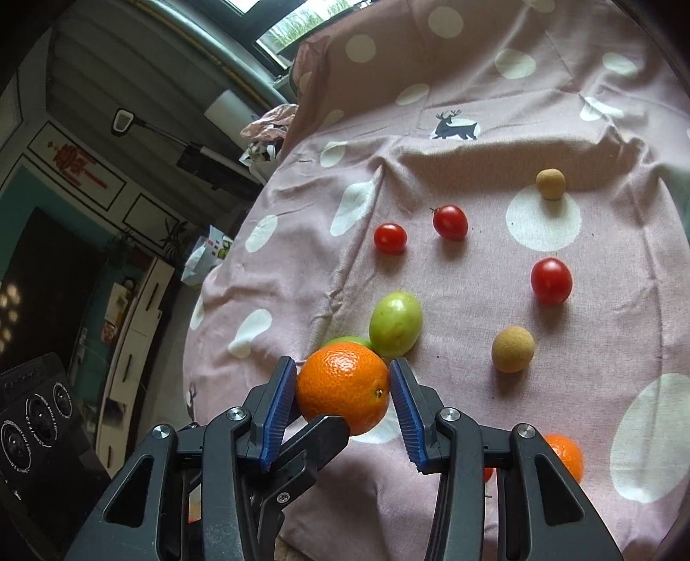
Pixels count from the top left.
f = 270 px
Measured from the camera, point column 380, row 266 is 23 centimetres away.
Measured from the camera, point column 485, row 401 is 13 centimetres away.
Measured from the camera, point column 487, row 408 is 13 centimetres away.
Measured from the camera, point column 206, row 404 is 29 centimetres away.
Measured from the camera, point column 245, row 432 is 7 centimetres away.
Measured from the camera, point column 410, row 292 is 21 centimetres away.
